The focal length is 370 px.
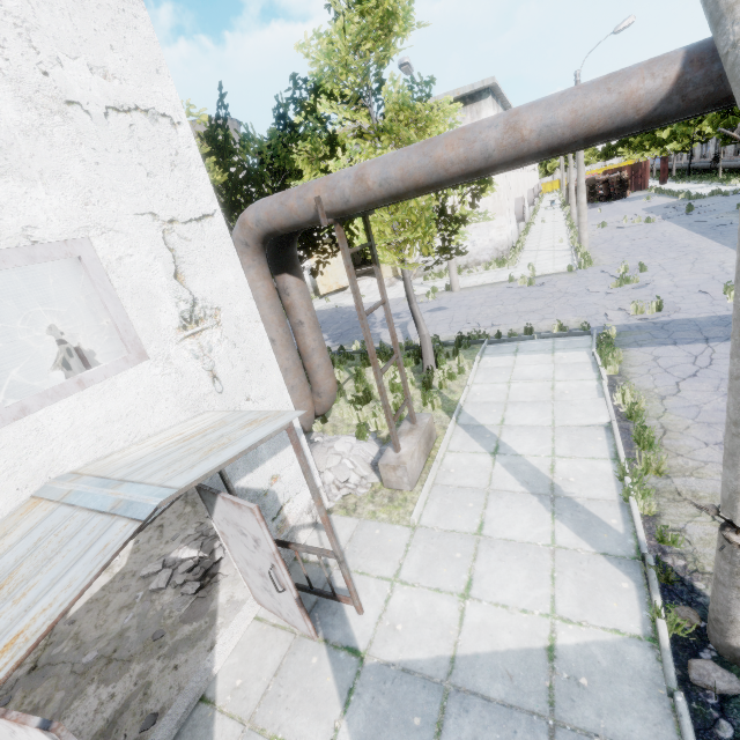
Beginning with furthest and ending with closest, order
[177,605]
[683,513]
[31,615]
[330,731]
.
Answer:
[177,605] > [683,513] > [330,731] > [31,615]

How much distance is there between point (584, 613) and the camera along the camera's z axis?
425cm

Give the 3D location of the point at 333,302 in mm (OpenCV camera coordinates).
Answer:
(-2658, -4936, 27000)

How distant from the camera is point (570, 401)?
8070 mm

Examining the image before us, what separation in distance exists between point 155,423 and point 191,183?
3049mm

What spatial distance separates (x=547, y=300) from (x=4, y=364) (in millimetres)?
17959

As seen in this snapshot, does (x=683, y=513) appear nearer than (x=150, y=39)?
No

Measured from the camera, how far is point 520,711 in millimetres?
3604

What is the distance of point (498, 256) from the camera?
24.8m

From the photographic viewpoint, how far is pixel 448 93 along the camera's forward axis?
21.5m

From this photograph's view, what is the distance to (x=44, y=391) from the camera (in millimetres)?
3316

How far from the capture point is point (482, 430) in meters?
7.98

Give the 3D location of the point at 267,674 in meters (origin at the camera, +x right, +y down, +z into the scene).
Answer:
(-1.25, 3.71, 4.50)

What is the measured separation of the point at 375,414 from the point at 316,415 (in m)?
1.62

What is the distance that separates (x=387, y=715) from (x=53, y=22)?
7.58 metres

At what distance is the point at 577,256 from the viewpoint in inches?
826

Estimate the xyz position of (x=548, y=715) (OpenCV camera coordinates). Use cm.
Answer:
(170, 329, 353)

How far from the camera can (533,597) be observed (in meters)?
4.55

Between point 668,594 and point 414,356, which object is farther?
point 414,356

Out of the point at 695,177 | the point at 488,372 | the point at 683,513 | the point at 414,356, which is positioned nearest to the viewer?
the point at 683,513

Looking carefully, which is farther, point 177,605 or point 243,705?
point 177,605

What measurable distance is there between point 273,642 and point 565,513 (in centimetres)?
448

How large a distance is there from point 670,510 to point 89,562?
261 inches
